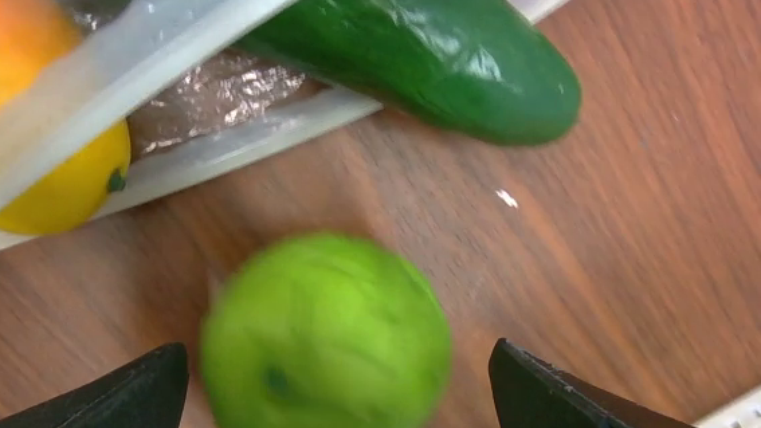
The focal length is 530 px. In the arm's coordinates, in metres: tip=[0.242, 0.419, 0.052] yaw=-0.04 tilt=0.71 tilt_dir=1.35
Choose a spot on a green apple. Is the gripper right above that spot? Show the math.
Green apple: pixel (326, 336)
Where the gripper would land: (337, 353)
Gap right in the image ≈ -0.006 m
Gap up in the image ≈ 0.012 m
Image right, in the arm's axes = (cos(yaw), sin(yaw)) = (cos(-0.04), sin(-0.04)) = (0.999, -0.040)
Image up, in the arm's axes = (-sin(yaw), cos(yaw)) = (0.040, 0.999)
Move = gap right · image right + gap up · image up = -0.006 · (0.999, -0.040) + 0.012 · (0.040, 0.999) = (-0.006, 0.012) m
Goal = tip + move = (0.242, 0.419) + (-0.006, 0.012) = (0.236, 0.431) m
Distance to move = √((-0.006)² + 0.012²) = 0.013 m
Lined up (within 0.02 m)? 0.013 < 0.02, so yes
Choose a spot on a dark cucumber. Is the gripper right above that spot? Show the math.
Dark cucumber: pixel (416, 34)
Where the gripper would land: (337, 353)
Gap right in the image ≈ 0.018 m
Gap up in the image ≈ 0.083 m
Image right, in the arm's axes = (cos(yaw), sin(yaw)) = (cos(-0.04), sin(-0.04)) = (0.999, -0.040)
Image up, in the arm's axes = (-sin(yaw), cos(yaw)) = (0.040, 0.999)
Move = gap right · image right + gap up · image up = 0.018 · (0.999, -0.040) + 0.083 · (0.040, 0.999) = (0.021, 0.082) m
Goal = tip + move = (0.242, 0.419) + (0.021, 0.082) = (0.263, 0.501) m
Distance to move = √(0.021² + 0.082²) = 0.085 m
Lined up (within 0.02 m)? 0.085 ≥ 0.02, so no
